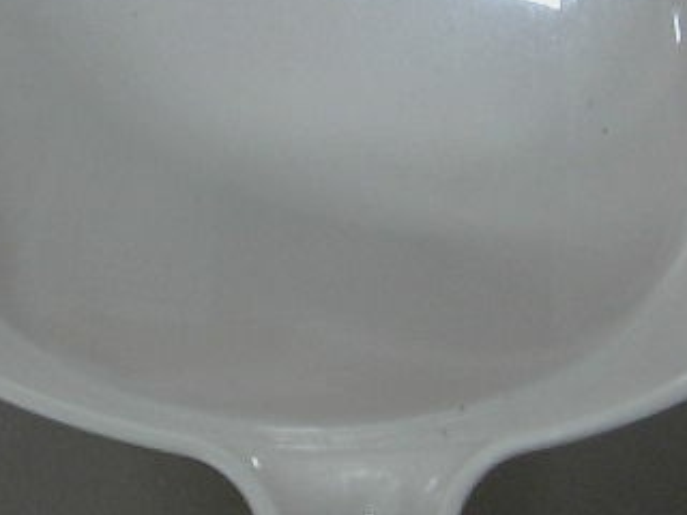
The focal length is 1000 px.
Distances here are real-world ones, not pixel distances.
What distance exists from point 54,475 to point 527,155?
0.154 meters

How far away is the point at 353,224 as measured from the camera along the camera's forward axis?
23.7cm

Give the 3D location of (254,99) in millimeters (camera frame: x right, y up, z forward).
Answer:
(-22, 39, 243)

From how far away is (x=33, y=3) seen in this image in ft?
0.843

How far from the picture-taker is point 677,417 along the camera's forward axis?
0.279m

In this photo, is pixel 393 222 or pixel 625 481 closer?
pixel 393 222

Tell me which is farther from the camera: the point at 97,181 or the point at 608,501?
the point at 608,501

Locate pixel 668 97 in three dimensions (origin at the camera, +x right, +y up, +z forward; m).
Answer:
(0.085, 0.042, 0.265)

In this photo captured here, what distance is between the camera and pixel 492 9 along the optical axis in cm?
26.0

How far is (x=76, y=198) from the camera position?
247 mm

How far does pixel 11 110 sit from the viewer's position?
0.823 feet

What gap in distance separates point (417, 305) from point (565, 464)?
0.069 metres

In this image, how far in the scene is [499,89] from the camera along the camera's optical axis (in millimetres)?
249

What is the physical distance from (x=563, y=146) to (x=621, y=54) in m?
0.034

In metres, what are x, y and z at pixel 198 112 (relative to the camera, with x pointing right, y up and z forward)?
(-0.035, 0.035, 0.242)

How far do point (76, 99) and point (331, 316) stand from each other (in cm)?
8.4

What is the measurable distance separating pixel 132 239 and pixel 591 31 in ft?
0.428

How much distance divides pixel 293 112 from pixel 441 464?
3.91 inches

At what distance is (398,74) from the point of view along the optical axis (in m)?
0.248

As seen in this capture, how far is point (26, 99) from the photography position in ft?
0.819
